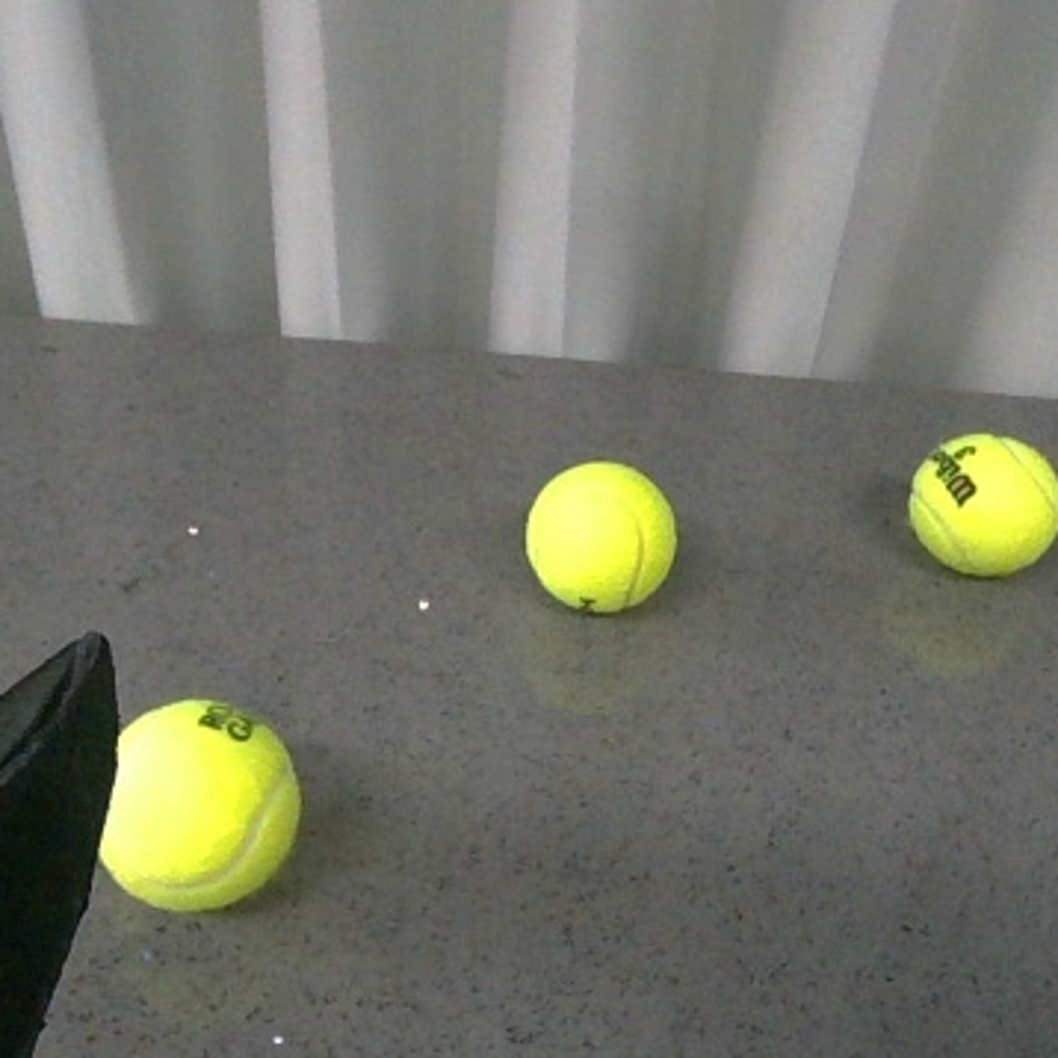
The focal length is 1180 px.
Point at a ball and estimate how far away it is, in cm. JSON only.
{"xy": [202, 808], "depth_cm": 36.1}
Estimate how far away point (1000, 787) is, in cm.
45.6
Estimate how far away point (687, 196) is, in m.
0.688
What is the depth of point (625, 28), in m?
0.629
